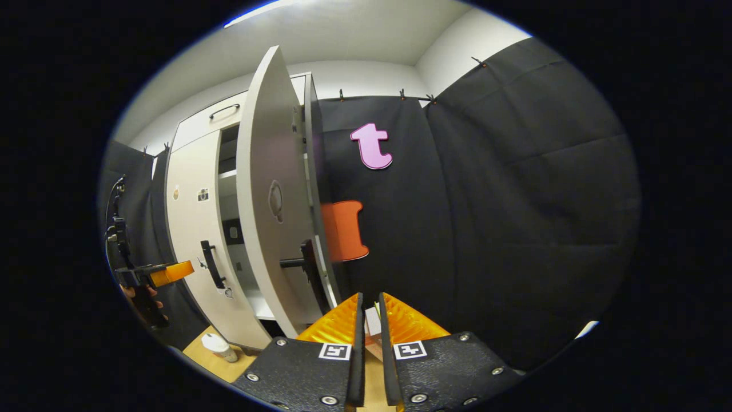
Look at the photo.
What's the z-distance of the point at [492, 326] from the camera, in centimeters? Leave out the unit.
61.7
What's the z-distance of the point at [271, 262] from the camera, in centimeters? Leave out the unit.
14.8
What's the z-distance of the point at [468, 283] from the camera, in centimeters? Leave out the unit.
84.8
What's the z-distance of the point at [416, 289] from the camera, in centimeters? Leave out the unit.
93.3
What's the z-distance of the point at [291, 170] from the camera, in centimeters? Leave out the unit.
28.7
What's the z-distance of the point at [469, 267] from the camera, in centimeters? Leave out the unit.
84.4
